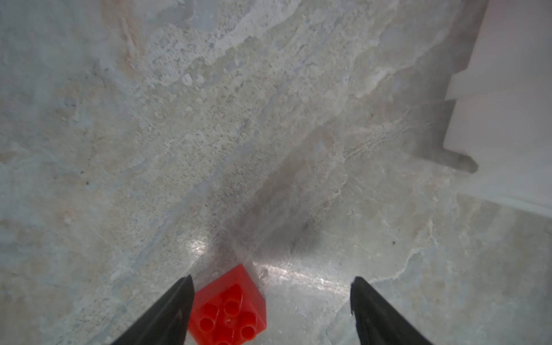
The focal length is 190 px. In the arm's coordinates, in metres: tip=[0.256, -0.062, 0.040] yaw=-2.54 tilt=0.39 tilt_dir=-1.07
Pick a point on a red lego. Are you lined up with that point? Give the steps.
Red lego: at (228, 310)
Going straight down, the gripper lands at: (268, 256)
Gap right in the image ~ -0.022 m
Gap up in the image ~ -0.019 m
Image right, in the arm's axes = (cos(yaw), sin(yaw)) = (cos(-2.54), sin(-2.54)) = (-0.824, -0.566)
Image up, in the arm's axes = (-sin(yaw), cos(yaw)) = (0.566, -0.824)
Move = gap right * image right + gap up * image up = -0.022 * (-0.824, -0.566) + (-0.019) * (0.566, -0.824) = (0.007, 0.028) m
New position = tip + move = (0.256, -0.062) + (0.007, 0.028) = (0.263, -0.034) m
Distance to move = sqrt(0.007**2 + 0.028**2) = 0.029 m
Lined up (within 0.02 m)? 0.029 >= 0.02, so no
